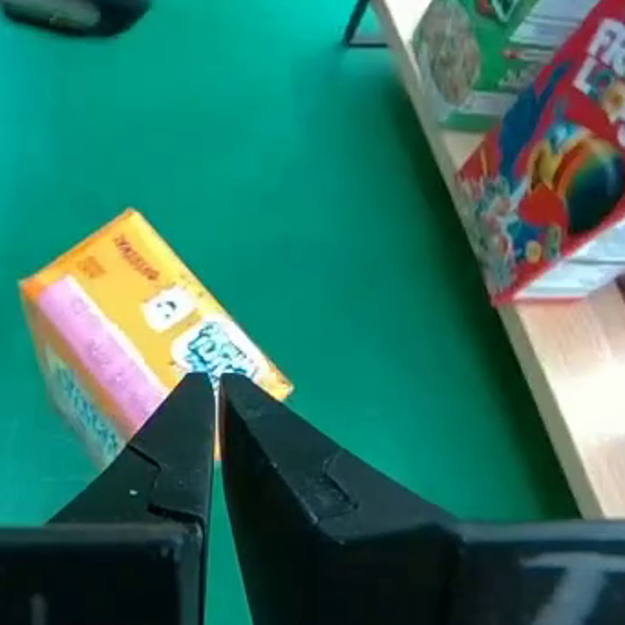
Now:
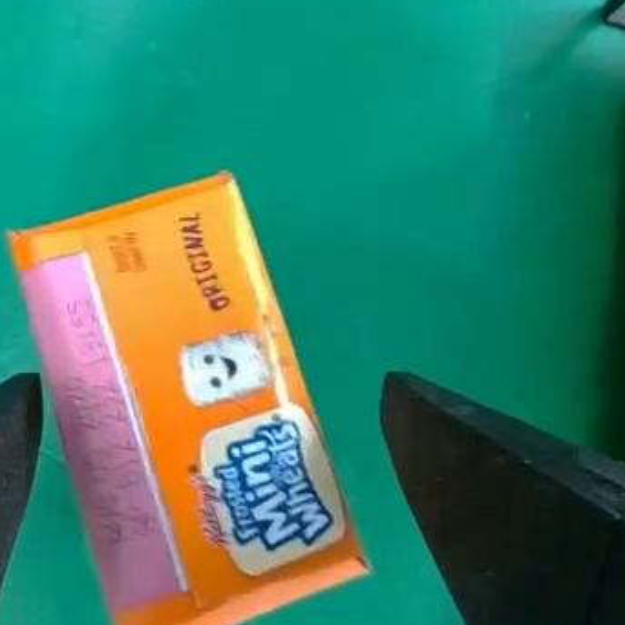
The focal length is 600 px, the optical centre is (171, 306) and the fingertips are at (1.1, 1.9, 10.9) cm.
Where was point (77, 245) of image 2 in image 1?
[61, 273]
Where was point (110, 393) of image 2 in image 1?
[111, 341]
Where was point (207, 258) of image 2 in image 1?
[137, 254]
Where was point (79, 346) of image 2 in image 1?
[84, 323]
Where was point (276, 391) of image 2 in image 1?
[201, 309]
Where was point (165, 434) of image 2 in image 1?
[151, 354]
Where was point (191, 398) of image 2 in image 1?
[156, 328]
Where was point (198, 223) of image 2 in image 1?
[124, 239]
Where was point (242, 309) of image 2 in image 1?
[167, 274]
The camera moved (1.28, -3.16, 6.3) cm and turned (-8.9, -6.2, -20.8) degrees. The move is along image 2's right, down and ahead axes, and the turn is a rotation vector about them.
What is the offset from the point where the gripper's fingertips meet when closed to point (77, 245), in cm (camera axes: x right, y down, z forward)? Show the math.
Same point in image 1: (61, 273)
Lens distortion: small
Corrected for the turn = (61, 273) rotated by (8.9, 6.2, 20.8) degrees = (160, 155)
Parallax in y = 155 − 245 = -90 px
Pixels from centre = 155 − 306 = -151 px
Depth = (focal length × move down − pixels from centre × move ahead) / parallax = (600 × (-3.16) − (-151) × 6.3) / (-90) = (-1896 − (-951.3)) / (-90) = -944.7 / (-90) = 10.5 cm
Right of the camera = (x − centre x) × depth / focal length = (77 − 171) × 10.5 / 600 = -1.6 cm
Down from the camera = (y − centre y) × depth / focal length = (245 − 306) × 10.5 / 600 = -1.1 cm
From the fingertips = (right, down, depth) − fingertips = (-1.6, -1.1, 10.5) − (1.1, 1.9, 10.9) = (-2.7, -3.0, -0.4) cm
Between the fingers? no
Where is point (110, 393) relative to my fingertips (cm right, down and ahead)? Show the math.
Same point in image 1: (111, 341)
Lens distortion: small
Corrected for the turn = (111, 341) rotated by (8.9, 6.2, 20.8) degrees = (183, 238)
Parallax in y = 238 − 393 = -155 px
Pixels from centre = 238 − 306 = -68 px
Depth = (focal length × move down − pixels from centre × move ahead) / parallax = (600 × (-3.16) − (-68) × 6.3) / (-155) = (-1896 − (-428.4)) / (-155) = -1467.6 / (-155) = 9.5 cm
Right of the camera = (x − centre x) × depth / focal length = (110 − 171) × 9.5 / 600 = -1.0 cm
Down from the camera = (y − centre y) × depth / focal length = (393 − 306) × 9.5 / 600 = 1.4 cm
From the fingertips = (right, down, depth) − fingertips = (-1.0, 1.4, 9.5) − (1.1, 1.9, 10.9) = (-2.1, -0.5, -1.4) cm
Between the fingers? maybe
